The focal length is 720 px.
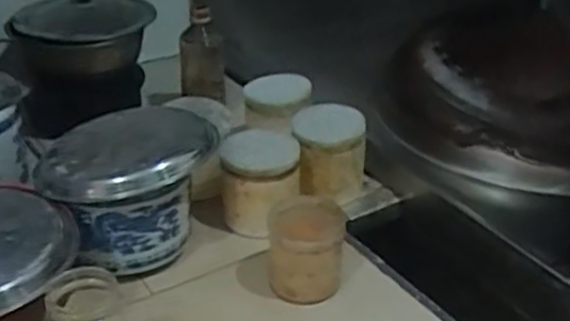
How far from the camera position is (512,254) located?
2.749 ft

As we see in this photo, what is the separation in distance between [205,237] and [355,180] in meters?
0.222

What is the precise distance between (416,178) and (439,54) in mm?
252

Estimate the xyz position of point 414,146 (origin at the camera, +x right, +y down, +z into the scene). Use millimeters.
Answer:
(183, -20, 1014)

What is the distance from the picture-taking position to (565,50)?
120.9 centimetres

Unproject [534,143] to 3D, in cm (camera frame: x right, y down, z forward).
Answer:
(35.7, -2.4, 101.9)

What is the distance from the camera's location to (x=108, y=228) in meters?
0.773

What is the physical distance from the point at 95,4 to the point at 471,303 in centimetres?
68.4

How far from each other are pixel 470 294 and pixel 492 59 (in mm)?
494

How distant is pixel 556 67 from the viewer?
48.23 inches

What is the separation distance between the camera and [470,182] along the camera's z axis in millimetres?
1023

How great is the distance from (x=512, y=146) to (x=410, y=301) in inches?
13.48

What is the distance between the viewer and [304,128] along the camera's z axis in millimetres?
948

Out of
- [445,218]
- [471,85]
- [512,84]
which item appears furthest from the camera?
[512,84]

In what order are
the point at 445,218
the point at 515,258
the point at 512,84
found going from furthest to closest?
1. the point at 512,84
2. the point at 445,218
3. the point at 515,258

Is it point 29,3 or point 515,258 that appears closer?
point 515,258

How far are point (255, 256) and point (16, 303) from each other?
0.309 m

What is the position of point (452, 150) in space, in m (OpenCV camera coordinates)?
(0.239, -0.014, 1.025)

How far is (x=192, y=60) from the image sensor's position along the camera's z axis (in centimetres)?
113.1

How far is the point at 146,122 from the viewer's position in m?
0.859

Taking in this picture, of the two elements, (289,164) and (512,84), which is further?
(512,84)

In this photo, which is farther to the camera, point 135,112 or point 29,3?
point 29,3

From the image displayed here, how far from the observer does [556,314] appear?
2.675 ft
